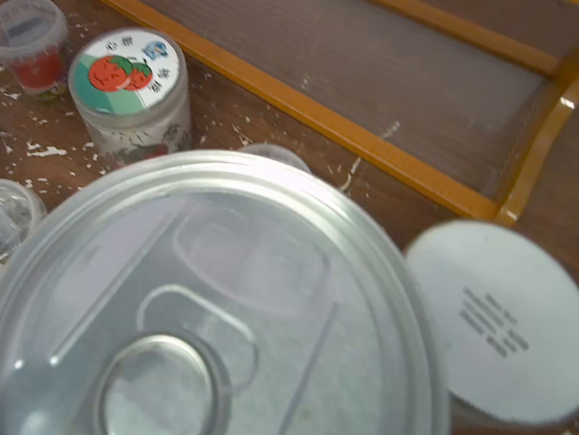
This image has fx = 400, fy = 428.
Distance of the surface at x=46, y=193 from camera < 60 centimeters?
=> Yes
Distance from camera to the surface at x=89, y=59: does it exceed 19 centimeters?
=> Yes
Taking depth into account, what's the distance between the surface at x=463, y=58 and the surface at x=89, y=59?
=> About 35.0 centimeters
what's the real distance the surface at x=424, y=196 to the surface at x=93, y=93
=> About 26.4 centimeters
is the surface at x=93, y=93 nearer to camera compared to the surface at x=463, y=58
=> Yes
